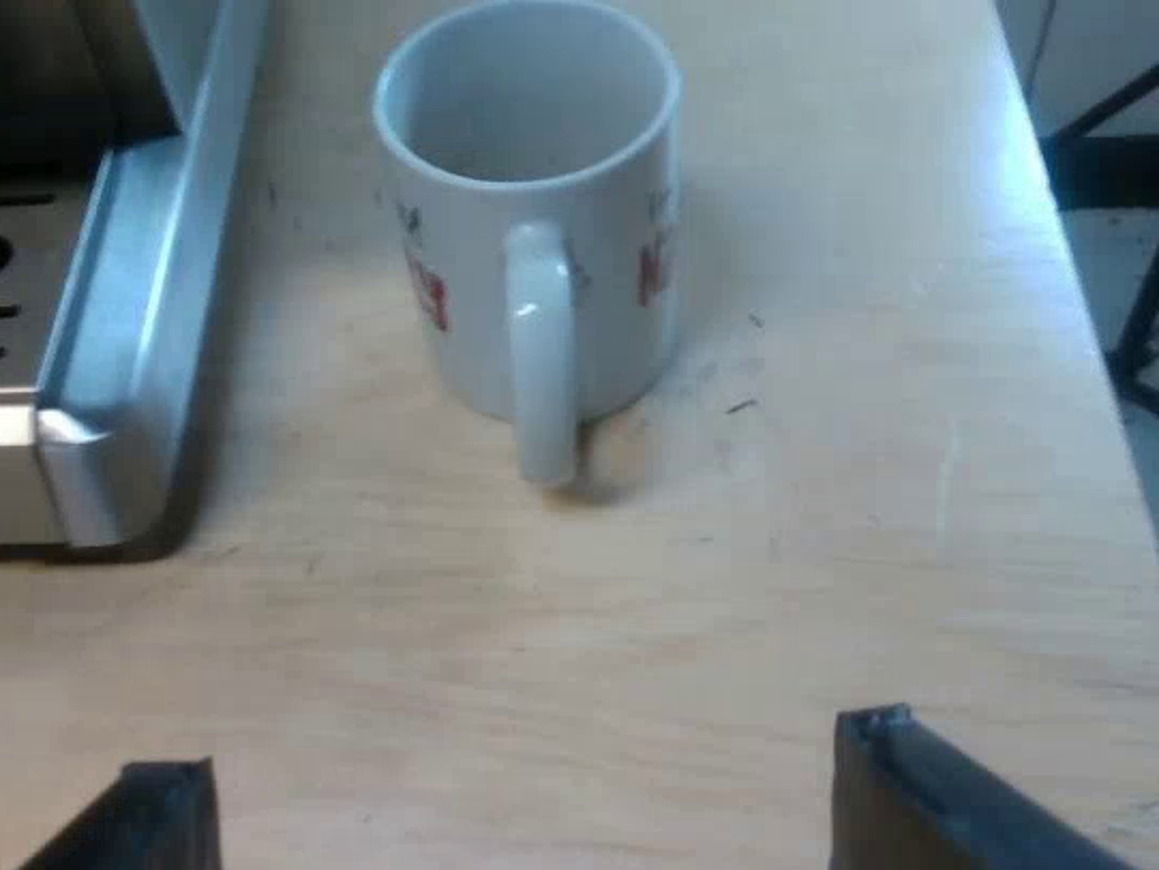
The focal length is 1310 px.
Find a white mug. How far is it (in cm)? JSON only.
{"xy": [528, 215], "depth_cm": 33.7}
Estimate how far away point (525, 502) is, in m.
0.40
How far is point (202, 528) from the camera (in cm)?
40.1
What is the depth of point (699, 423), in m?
0.41
